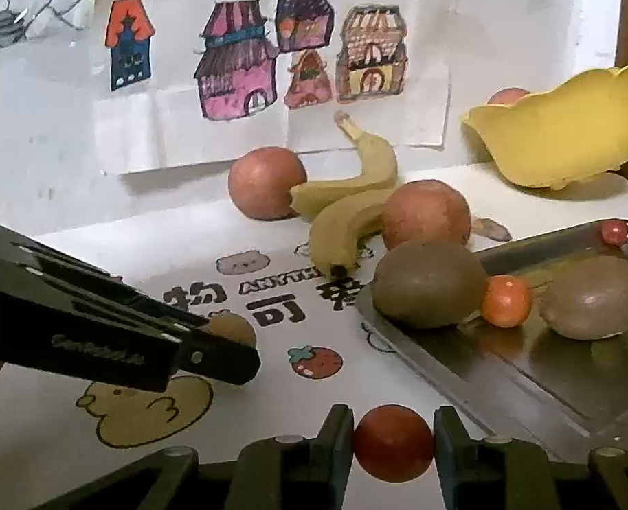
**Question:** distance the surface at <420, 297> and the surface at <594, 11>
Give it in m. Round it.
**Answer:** 0.55 m

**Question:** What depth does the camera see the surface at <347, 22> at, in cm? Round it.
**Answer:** 47 cm

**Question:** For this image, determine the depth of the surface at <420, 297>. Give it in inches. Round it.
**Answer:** 10 in

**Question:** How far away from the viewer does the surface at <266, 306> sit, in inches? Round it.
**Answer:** 13 in

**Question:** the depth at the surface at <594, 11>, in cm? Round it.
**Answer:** 56 cm

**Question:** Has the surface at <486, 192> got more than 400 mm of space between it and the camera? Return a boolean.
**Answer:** true

